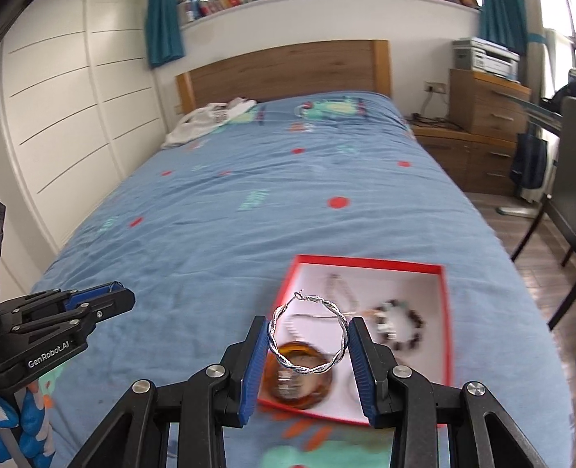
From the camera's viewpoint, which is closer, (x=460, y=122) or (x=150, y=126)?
(x=460, y=122)

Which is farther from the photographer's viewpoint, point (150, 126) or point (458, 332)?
point (150, 126)

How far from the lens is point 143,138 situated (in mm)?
1659

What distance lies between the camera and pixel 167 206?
65.5cm

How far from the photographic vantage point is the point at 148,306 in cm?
37.0

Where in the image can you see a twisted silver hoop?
(309, 336)

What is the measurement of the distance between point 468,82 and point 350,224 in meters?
1.49

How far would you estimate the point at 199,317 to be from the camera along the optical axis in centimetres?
33.5

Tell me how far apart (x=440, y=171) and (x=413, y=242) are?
1.360ft

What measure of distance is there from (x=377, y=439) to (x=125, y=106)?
6.948ft

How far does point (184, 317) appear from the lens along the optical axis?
1.110 ft

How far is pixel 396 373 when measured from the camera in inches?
2.66

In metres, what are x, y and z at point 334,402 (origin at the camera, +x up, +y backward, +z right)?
(-0.175, -0.219, 0.047)

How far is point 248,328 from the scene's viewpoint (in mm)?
310

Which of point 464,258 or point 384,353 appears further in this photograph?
point 464,258

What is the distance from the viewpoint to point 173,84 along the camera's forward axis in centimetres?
168.5

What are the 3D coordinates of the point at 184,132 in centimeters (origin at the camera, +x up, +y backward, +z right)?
(64.5, -141.2, -65.4)

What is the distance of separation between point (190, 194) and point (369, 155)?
551 millimetres
